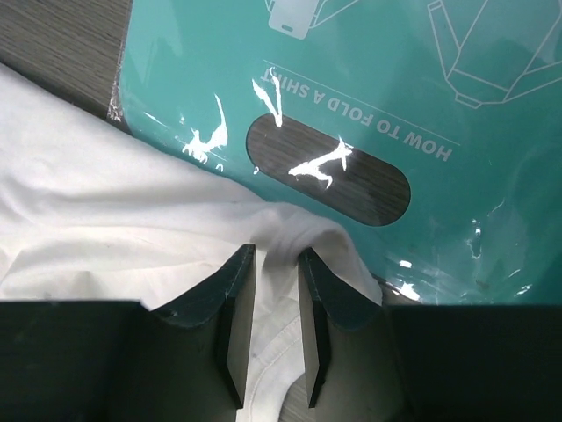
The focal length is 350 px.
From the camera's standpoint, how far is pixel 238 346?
9.0 cm

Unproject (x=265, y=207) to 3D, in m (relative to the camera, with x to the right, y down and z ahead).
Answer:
(-0.008, -0.001, 0.169)

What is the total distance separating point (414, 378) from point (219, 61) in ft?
0.550

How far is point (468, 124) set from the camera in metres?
0.137

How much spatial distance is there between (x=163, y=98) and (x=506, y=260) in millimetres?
183

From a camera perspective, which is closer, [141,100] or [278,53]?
[278,53]

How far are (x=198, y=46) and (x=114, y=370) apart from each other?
169 mm

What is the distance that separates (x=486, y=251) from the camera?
146 mm

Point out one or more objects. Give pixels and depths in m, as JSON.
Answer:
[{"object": "white shirt", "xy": [133, 212], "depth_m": 0.191}]

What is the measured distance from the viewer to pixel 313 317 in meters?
0.079

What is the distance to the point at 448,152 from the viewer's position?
0.142 m

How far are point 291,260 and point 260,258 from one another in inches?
0.65

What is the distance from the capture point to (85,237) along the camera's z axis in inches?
8.18

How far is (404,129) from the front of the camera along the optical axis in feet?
0.478

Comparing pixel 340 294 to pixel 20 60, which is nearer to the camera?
pixel 340 294

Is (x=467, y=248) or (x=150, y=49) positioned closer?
(x=467, y=248)

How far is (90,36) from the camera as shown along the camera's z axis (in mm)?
190

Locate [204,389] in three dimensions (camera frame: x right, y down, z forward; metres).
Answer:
(-0.014, 0.033, 0.063)
